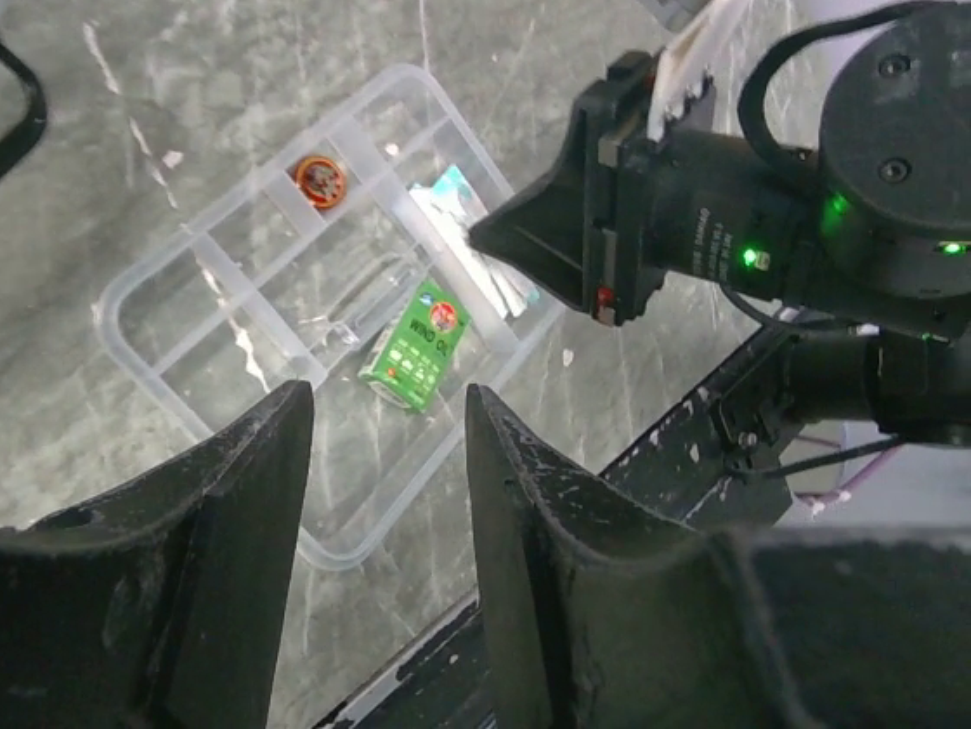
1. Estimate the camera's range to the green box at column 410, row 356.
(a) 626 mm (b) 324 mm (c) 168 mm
(b)
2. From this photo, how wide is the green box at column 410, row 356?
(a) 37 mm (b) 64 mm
(a)
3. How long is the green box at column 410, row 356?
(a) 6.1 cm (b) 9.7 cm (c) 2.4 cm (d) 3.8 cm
(a)
